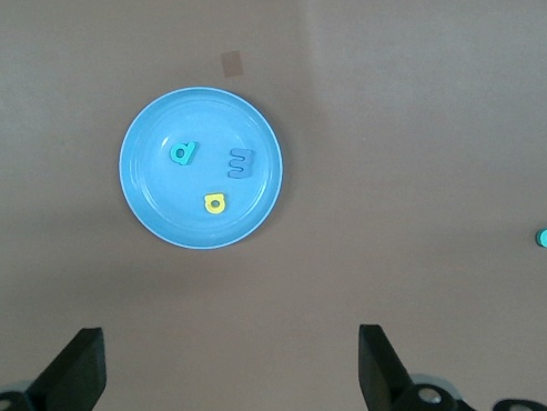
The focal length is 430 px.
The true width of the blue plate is 20 cm.
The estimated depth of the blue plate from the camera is 54 cm.
